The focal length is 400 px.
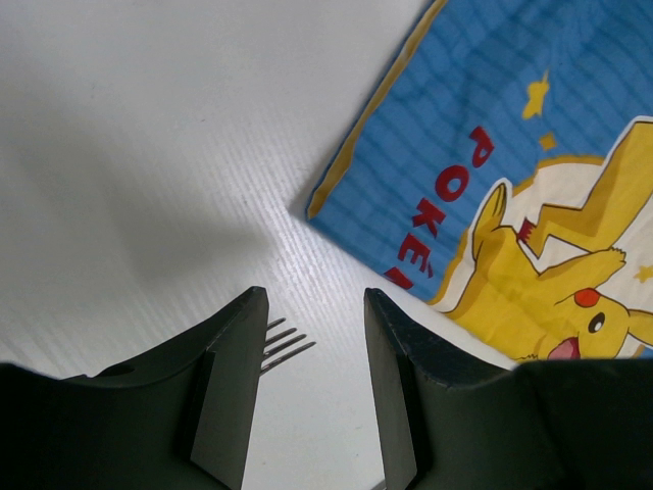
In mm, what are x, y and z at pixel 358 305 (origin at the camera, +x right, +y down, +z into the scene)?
(15, 28, 207)

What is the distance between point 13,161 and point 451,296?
202 millimetres

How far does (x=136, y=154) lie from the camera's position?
0.14 meters

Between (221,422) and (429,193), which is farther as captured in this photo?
(429,193)

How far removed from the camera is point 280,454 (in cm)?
20.6

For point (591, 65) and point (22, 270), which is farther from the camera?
point (591, 65)

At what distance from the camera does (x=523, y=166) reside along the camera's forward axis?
22.8cm

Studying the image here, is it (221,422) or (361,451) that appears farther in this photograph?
(361,451)

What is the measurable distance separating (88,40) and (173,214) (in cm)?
6.1

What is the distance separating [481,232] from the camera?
0.742ft

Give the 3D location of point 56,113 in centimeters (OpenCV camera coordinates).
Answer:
(-8.7, -4.4, 12.6)

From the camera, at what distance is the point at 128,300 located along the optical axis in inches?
5.92

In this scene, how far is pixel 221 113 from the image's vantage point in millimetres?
150

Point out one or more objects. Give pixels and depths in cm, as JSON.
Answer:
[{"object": "fork", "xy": [287, 344], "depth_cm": 19.1}, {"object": "blue cloth placemat", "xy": [459, 134], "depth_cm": 19.9}]

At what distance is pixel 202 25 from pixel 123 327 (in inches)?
4.52

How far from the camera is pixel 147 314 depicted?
0.510 ft

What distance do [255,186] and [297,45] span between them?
5.8cm

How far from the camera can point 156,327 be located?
0.519ft
